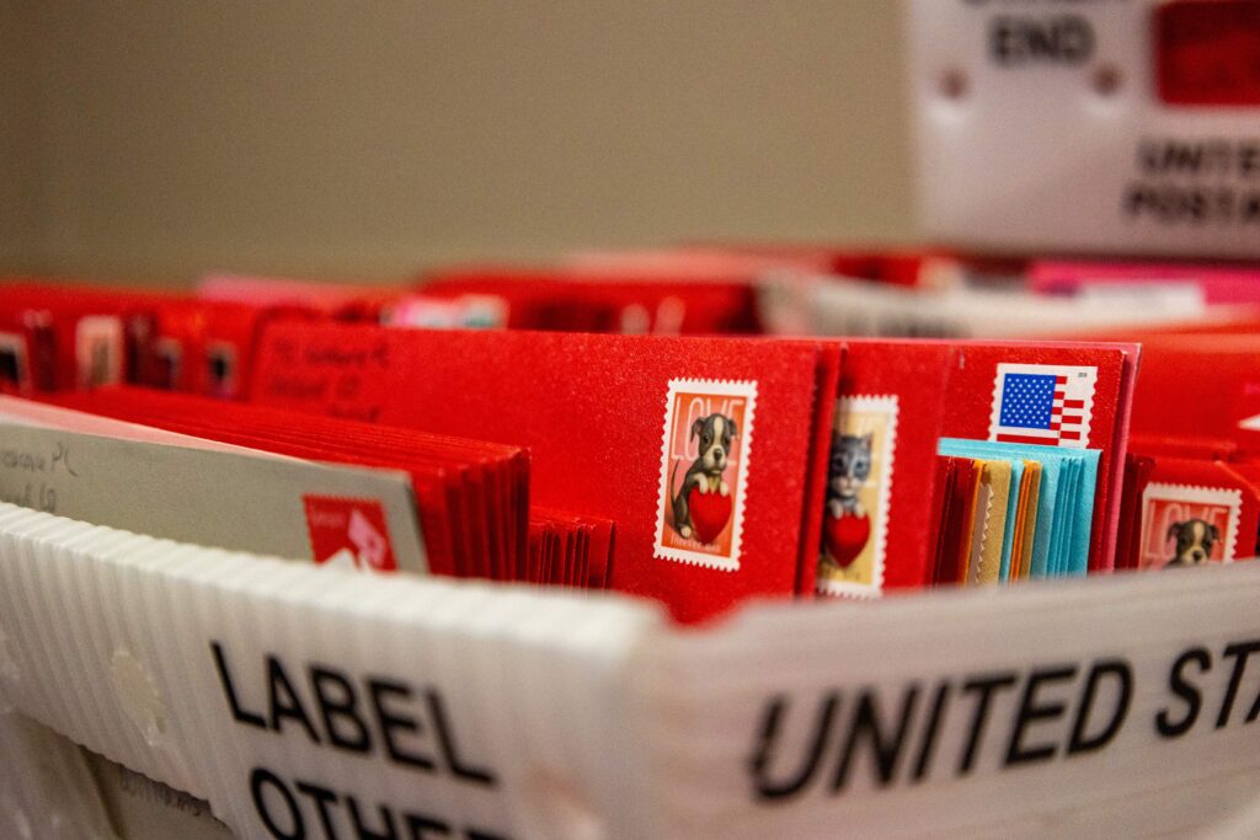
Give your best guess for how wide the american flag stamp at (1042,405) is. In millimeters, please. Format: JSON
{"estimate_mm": 23}
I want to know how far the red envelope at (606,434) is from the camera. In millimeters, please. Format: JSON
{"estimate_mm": 461}
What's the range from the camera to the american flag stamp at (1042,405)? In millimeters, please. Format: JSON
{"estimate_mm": 441}
